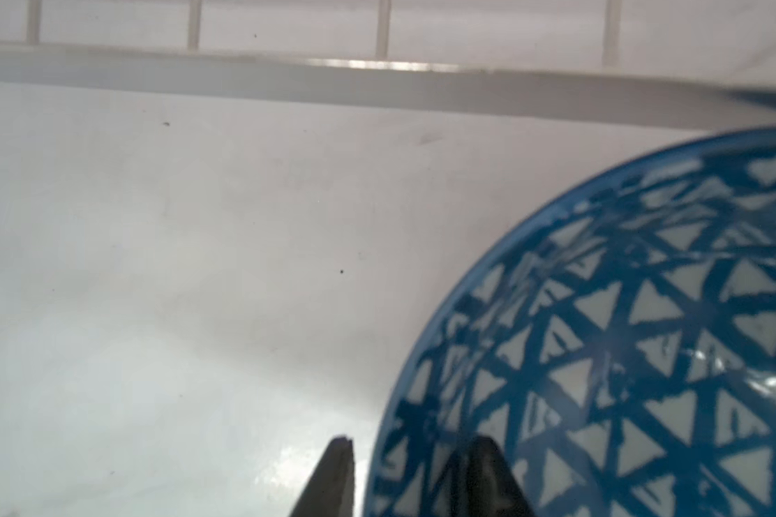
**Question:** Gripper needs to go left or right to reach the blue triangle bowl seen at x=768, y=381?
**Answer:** For the blue triangle bowl seen at x=768, y=381, it's right.

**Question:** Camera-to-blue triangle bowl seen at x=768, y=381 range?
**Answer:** Its depth is about 0.11m.

